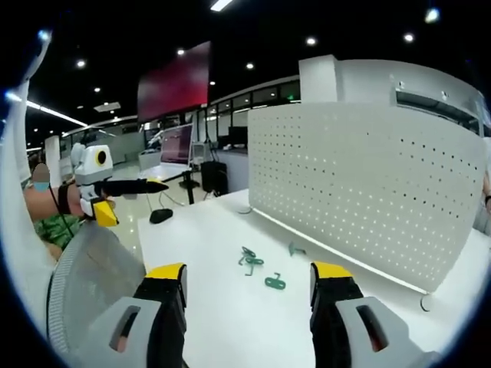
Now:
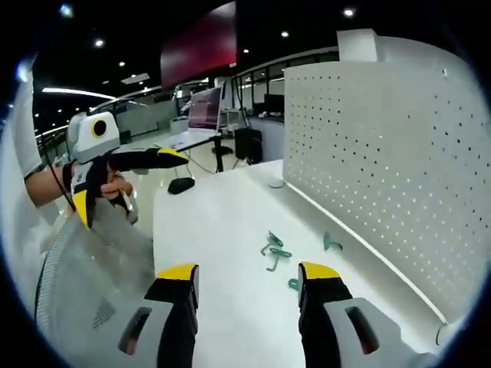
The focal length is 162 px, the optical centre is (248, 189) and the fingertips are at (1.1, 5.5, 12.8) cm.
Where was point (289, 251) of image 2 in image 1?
[261, 259]
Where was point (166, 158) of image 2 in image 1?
[153, 186]
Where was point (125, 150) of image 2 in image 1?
[118, 179]
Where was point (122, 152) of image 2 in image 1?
[116, 180]
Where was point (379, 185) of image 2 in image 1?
[336, 201]
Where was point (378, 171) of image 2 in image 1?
[336, 191]
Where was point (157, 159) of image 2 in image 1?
[146, 187]
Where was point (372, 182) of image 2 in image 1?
[330, 200]
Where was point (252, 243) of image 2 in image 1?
[228, 257]
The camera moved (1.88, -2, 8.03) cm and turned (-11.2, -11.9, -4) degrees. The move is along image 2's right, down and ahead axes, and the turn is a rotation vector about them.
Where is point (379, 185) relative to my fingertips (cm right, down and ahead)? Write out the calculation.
In image 1: (336, 201)
Lens distortion: too large to triangulate
Estimated depth ≈ 23.3 cm
Right of the camera ≈ 24.8 cm
Down from the camera ≈ -0.8 cm
Offset = (right, down, depth) - fingertips = (24.8, -0.8, 23.3) - (1.1, 5.5, 12.8) = (23.7, -6.3, 10.5) cm
Between the fingers? no
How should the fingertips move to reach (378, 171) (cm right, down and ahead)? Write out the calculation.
In image 1: (336, 191)
Lens distortion: too large to triangulate
Estimated depth ≈ 22.8 cm
Right of the camera ≈ 24.2 cm
Down from the camera ≈ -3.4 cm
Offset = (right, down, depth) - fingertips = (24.2, -3.4, 22.8) - (1.1, 5.5, 12.8) = (23.1, -8.9, 10.0) cm
Between the fingers? no
